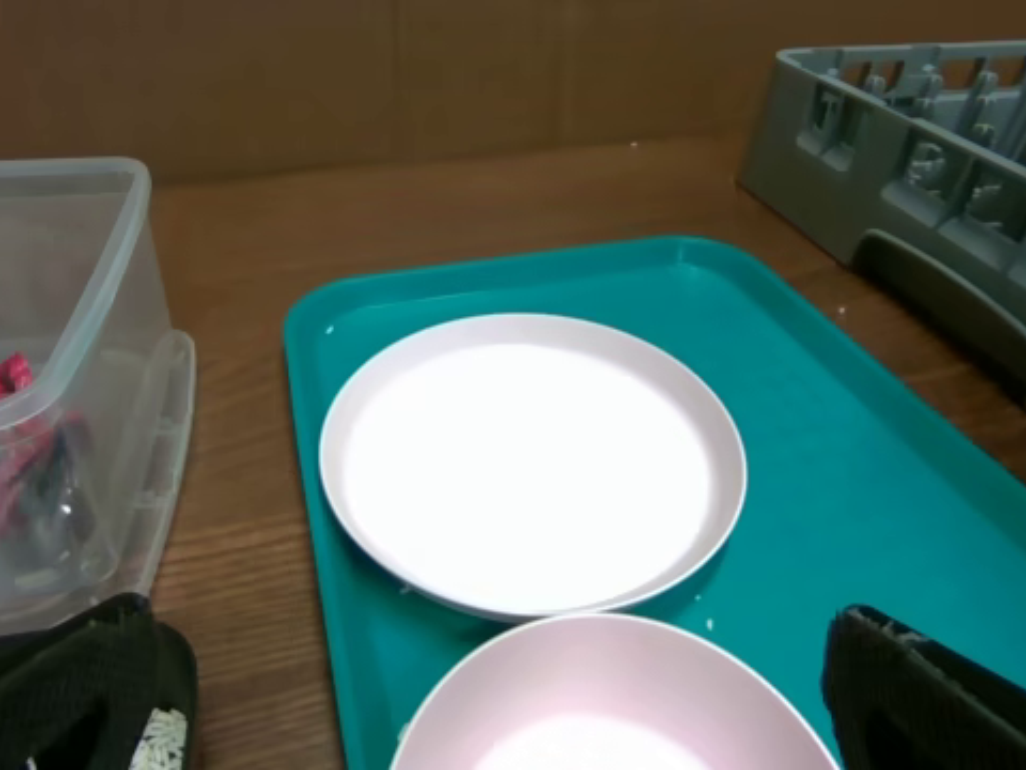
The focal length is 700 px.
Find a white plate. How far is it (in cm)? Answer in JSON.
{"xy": [533, 456], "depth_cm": 32.3}
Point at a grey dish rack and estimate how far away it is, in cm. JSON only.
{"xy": [928, 159], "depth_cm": 43.0}
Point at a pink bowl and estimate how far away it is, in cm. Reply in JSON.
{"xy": [595, 691], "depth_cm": 21.4}
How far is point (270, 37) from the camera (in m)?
0.515
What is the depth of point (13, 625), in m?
0.237
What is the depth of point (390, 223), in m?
0.512
